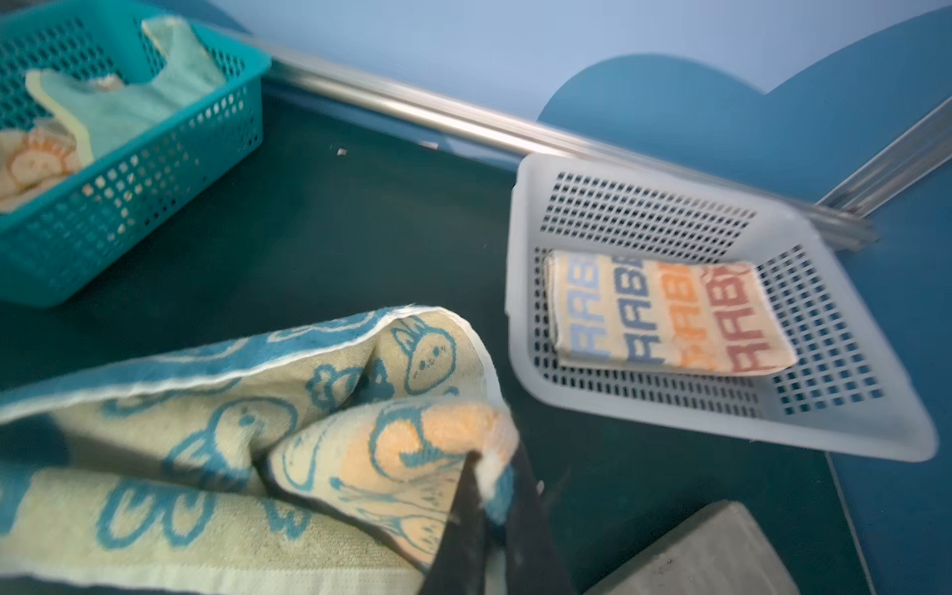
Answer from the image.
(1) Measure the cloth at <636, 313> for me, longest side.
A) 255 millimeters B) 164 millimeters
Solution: A
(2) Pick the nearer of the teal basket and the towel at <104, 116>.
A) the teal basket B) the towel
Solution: A
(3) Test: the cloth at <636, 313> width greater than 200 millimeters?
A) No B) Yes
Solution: A
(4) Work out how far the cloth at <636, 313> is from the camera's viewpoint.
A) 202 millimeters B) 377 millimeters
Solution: B
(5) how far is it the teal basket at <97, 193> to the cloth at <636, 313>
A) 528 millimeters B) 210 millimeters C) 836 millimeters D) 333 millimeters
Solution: A
